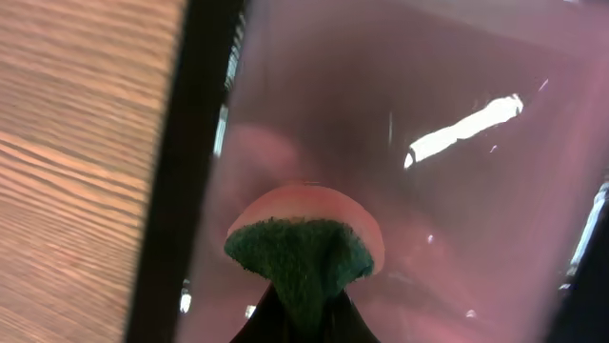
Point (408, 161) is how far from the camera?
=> Approximately 0.140 meters.
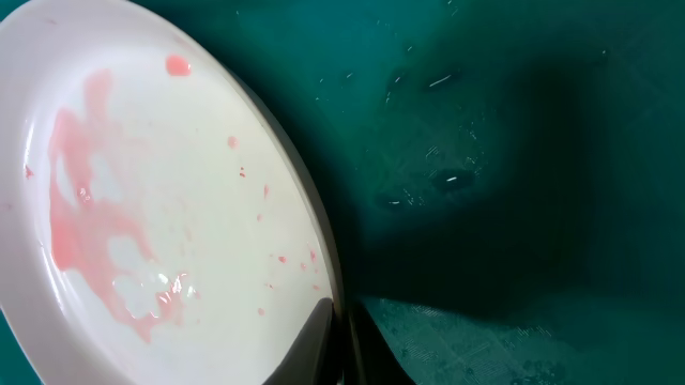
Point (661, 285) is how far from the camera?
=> Approximately 0.076 meters.
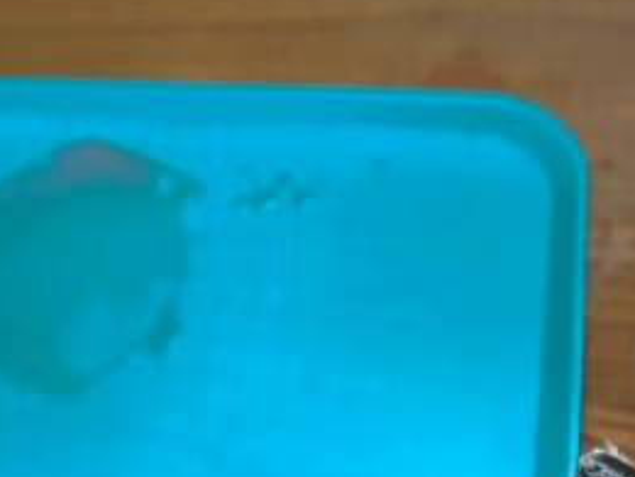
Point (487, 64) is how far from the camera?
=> Approximately 0.443 meters.
